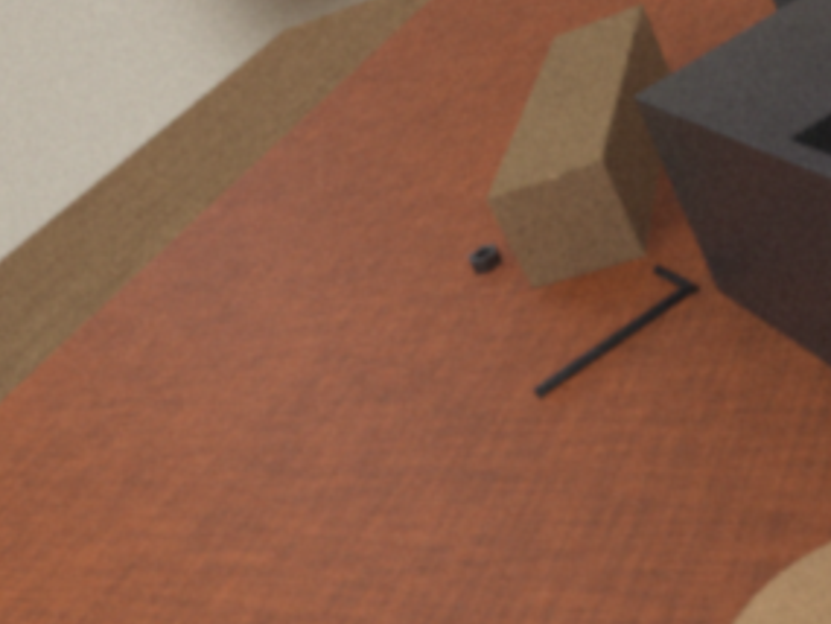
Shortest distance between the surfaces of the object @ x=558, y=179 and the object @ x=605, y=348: 1.5 centimetres
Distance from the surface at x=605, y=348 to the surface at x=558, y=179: 7.0 centimetres
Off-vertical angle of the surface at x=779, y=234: 0 degrees
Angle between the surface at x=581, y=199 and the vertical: 0 degrees
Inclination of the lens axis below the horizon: 25 degrees
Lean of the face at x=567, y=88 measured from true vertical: 90 degrees
